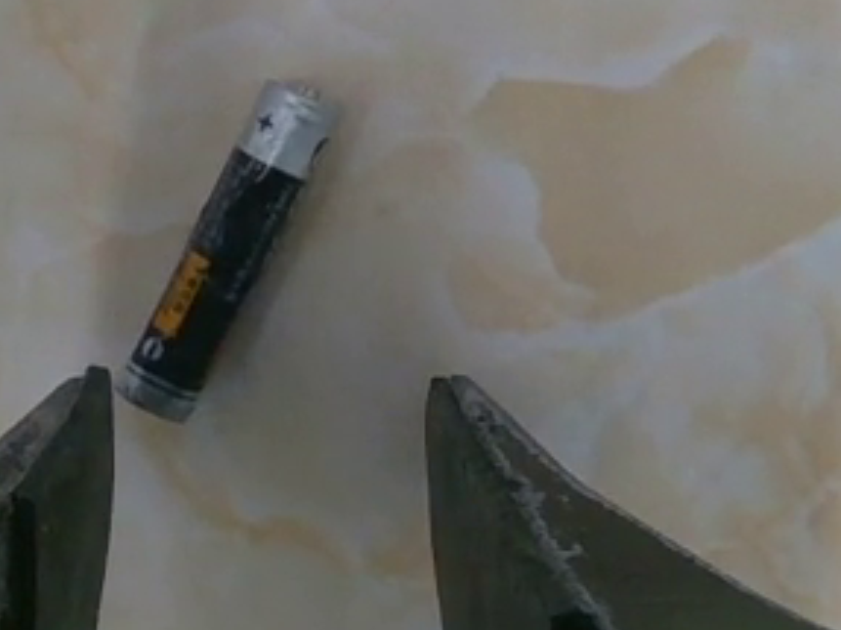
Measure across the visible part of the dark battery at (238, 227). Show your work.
Actual span ≈ 4.3 cm
Endpoints: (150, 408), (306, 90)
Span in the image = sqrt((306 - 150)^2 + (408 - 90)^2) = 354 px
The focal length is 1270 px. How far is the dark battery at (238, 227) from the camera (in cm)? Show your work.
Depth = focal length * actual span / span in the image = 1270 * 4.3 / 354 = 15.4 cm
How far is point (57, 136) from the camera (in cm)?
16.3
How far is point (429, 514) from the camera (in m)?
0.15
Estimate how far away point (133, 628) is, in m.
0.16
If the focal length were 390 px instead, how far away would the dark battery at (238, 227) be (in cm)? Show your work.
Depth = focal length * actual span / span in the image = 390 * 4.3 / 354 = 4.7 cm
